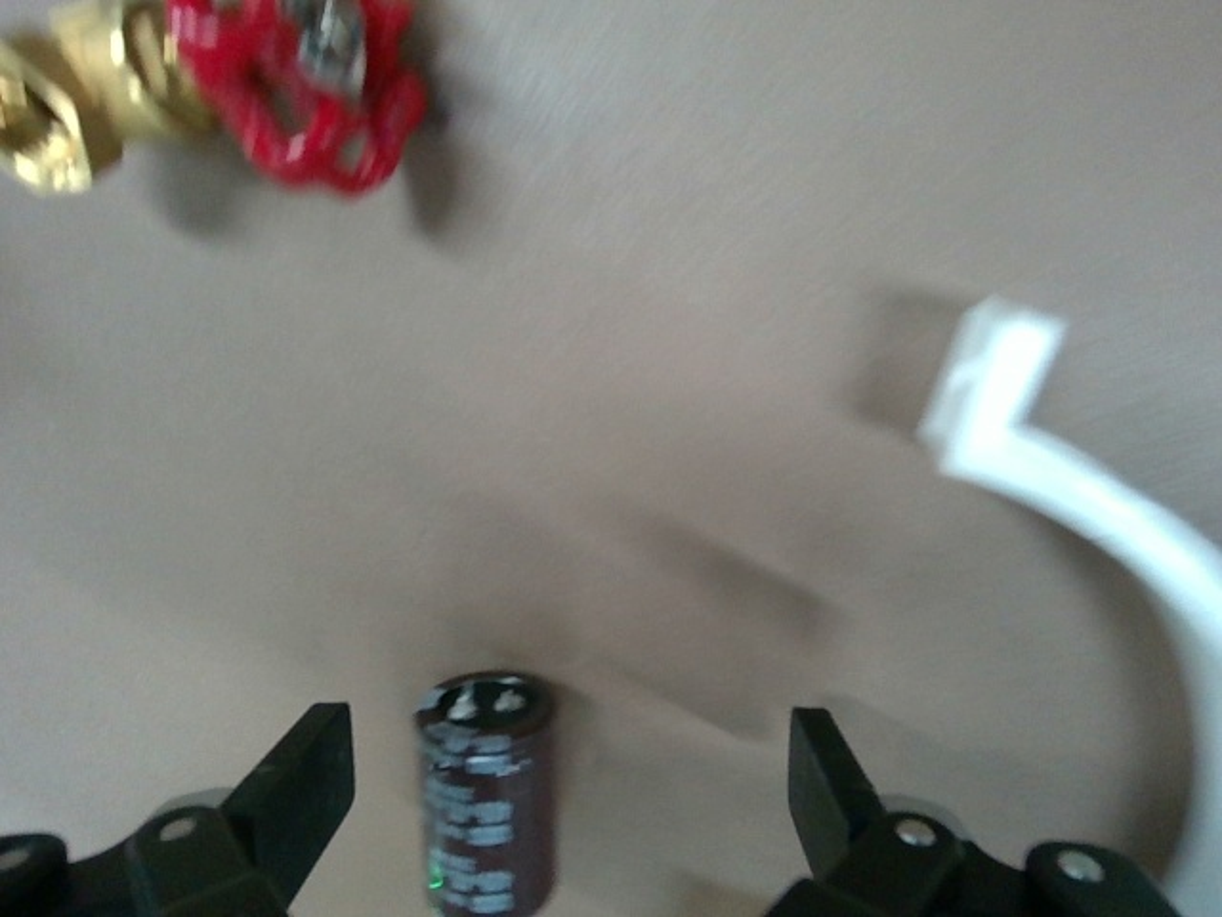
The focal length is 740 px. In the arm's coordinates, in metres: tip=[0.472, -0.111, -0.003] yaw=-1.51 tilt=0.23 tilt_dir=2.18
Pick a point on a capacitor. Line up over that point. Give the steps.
Capacitor: at (485, 725)
Spot straight below the gripper: (570, 746)
Gap right in the image ≈ -0.014 m
Gap up in the image ≈ 0.012 m
Image right, in the arm's axes = (cos(yaw), sin(yaw)) = (cos(-1.51), sin(-1.51)) = (0.061, -0.998)
Image up, in the arm's axes = (-sin(yaw), cos(yaw)) = (0.998, 0.061)
Move = gap right × image right + gap up × image up = -0.014 × (0.061, -0.998) + 0.012 × (0.998, 0.061) = (0.011, 0.015) m
Goal = tip + move = (0.472, -0.111) + (0.011, 0.015) = (0.483, -0.096) m
Length of the move = √(0.011² + 0.015²) = 0.019 m
Lined up to begin with (within 0.02 m)? 0.019 < 0.02, so yes
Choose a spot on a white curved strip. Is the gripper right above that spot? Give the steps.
White curved strip: at (982, 440)
Spot straight below the gripper: (570, 746)
Gap right in the image ≈ 0.075 m
Gap up in the image ≈ 0.074 m
Image right, in the arm's axes = (cos(yaw), sin(yaw)) = (cos(-1.51), sin(-1.51)) = (0.061, -0.998)
Image up, in the arm's axes = (-sin(yaw), cos(yaw)) = (0.998, 0.061)
Move = gap right × image right + gap up × image up = 0.075 × (0.061, -0.998) + 0.074 × (0.998, 0.061) = (0.078, -0.070) m
Goal = tip + move = (0.472, -0.111) + (0.078, -0.070) = (0.550, -0.181) m
Length of the move = √(0.078² + (-0.070)²) = 0.105 m
Lined up (within 0.02 m)? 0.105 ≥ 0.02, so no
